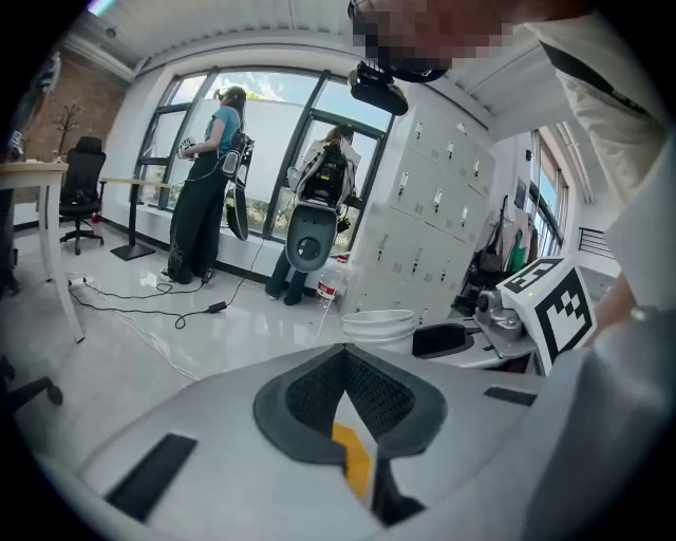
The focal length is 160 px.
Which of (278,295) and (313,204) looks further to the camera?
(278,295)

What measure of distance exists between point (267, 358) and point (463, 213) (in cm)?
164.1

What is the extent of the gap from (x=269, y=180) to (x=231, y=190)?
60.7 cm

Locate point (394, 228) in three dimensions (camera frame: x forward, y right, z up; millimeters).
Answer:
(1029, 368, 272)

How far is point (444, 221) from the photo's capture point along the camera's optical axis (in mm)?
1041

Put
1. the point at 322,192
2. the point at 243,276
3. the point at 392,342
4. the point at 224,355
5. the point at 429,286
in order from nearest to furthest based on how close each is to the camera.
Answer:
the point at 392,342 < the point at 224,355 < the point at 322,192 < the point at 429,286 < the point at 243,276

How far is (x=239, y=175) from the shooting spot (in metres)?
1.08

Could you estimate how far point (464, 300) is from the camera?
5.695ft

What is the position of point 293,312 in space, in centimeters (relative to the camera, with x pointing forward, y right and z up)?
(119.4, -36.7, -34.0)

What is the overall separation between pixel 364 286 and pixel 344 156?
0.89 metres

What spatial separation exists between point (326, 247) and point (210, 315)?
0.87 m

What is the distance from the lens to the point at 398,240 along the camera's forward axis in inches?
41.46

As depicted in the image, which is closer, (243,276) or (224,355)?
(224,355)

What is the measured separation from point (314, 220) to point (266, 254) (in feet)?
2.04

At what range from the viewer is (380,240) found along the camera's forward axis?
104.4 cm

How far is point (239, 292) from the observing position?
1169 mm

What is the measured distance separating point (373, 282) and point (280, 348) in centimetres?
73.7

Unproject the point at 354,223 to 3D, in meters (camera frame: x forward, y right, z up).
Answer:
(1.713, 0.158, 0.502)

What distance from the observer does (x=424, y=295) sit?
1.19 metres

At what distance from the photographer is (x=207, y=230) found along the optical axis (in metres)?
1.06

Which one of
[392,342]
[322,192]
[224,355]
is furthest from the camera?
[322,192]

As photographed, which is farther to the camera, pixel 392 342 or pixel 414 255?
pixel 414 255

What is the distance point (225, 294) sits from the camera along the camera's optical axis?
1.07 metres
